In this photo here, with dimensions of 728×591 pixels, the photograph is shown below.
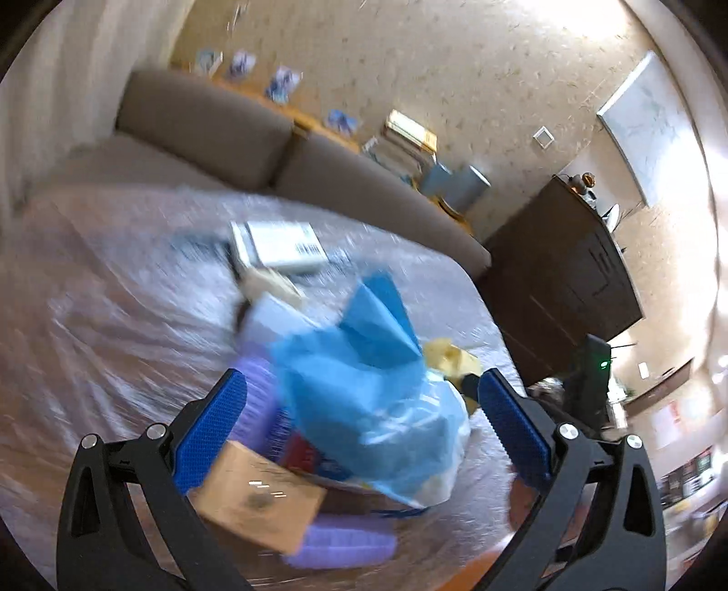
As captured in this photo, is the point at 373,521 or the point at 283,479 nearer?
the point at 283,479

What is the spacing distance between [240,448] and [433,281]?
1.232 feet

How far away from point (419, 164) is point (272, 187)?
0.642 m

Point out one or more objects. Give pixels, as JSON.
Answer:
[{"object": "plastic-covered table", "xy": [113, 318]}]

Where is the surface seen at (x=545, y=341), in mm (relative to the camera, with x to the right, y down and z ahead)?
(930, 223, 1172)

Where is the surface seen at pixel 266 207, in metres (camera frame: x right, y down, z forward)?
(-0.120, -0.116, 0.331)

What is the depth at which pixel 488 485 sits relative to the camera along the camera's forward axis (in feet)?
0.844

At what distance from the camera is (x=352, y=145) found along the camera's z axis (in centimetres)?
110.0

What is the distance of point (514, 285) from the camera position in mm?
1052

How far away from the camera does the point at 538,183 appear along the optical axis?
1.088 meters

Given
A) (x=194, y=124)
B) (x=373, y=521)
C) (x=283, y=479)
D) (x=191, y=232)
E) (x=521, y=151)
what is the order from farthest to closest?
(x=521, y=151), (x=194, y=124), (x=191, y=232), (x=373, y=521), (x=283, y=479)

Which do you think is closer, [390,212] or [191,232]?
[191,232]

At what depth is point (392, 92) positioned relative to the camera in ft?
3.186

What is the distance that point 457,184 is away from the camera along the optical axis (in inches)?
45.35

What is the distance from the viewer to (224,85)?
0.912 m

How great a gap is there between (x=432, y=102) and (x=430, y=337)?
1117 millimetres

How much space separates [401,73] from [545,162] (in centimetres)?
78.3

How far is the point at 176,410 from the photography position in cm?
15.5
